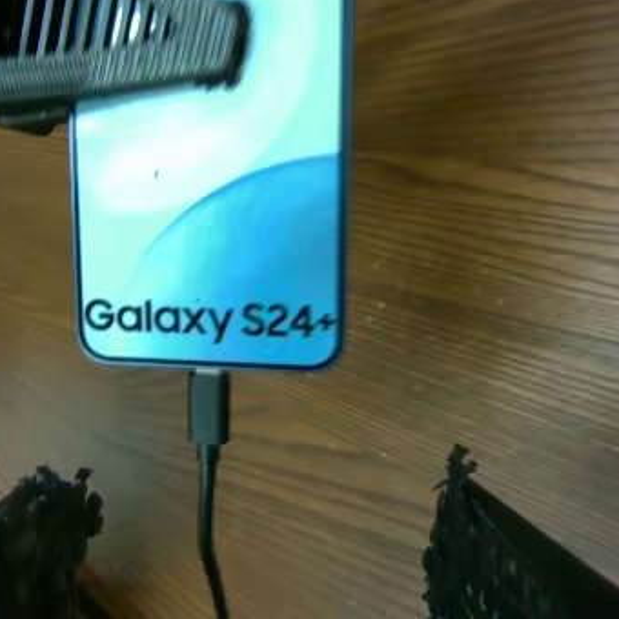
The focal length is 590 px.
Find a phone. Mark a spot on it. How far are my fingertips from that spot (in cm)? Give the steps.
Where the fingertips would meet: pixel (263, 506), depth: about 9.5 cm
Phone: pixel (210, 170), depth: about 15.2 cm
Ahead = object depth - fingertip depth = 15.2 - 9.5 = 5.7 cm
Right of the fingertips: about -1.4 cm
Down from the fingertips: about -6.5 cm
Distance = sqrt(ahead^2 + right^2 + down^2) = sqrt(5.7^2 + (-1.4)^2 + (-6.5)^2) = 8.8 cm
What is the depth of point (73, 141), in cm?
15.9
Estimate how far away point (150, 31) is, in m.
0.14
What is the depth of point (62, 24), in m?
0.14
